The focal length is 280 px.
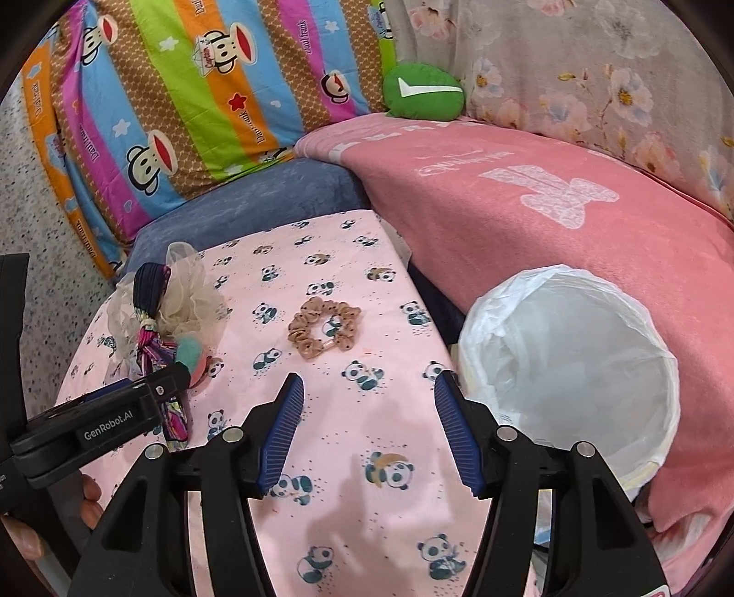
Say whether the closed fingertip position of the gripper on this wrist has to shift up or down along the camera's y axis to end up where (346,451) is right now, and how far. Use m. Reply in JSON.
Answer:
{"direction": "down", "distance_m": 0.073}

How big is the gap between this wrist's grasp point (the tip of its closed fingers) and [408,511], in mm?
110

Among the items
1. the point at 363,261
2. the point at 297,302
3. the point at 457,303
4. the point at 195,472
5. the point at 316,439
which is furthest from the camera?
the point at 457,303

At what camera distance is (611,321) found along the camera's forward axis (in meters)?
0.243

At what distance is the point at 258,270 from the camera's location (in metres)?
0.397

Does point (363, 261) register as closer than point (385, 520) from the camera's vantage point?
No

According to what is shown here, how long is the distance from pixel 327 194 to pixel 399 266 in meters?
0.476

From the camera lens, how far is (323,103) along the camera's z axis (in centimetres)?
88.1

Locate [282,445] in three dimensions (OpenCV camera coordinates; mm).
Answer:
(-30, 47, 87)

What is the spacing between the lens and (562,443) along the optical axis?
30.8 cm

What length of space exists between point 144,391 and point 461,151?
0.707m

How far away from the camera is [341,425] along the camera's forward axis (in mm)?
216

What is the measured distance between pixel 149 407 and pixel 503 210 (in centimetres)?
43.7

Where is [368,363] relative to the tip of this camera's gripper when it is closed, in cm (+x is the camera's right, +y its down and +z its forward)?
(-0.1, 1.3, 12.7)

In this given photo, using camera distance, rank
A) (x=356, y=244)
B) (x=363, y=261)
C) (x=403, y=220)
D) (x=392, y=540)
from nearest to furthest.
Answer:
(x=392, y=540)
(x=363, y=261)
(x=356, y=244)
(x=403, y=220)

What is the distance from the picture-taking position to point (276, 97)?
76.7cm

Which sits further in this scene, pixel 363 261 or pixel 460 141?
pixel 460 141

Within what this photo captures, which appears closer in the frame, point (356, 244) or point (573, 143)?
point (356, 244)

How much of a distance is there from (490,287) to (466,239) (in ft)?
0.288

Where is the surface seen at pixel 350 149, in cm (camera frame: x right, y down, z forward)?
(-5.1, -44.4, 70.7)

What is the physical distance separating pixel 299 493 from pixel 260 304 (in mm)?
233

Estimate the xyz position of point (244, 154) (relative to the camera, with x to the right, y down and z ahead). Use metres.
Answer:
(-0.450, -0.559, 0.847)

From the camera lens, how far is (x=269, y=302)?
0.340 metres

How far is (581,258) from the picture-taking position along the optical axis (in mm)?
273

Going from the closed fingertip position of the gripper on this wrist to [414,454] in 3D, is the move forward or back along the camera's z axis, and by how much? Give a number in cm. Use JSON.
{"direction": "forward", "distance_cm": 6.0}

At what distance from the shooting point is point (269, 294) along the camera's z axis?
0.352 metres

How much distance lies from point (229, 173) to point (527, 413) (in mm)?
1118
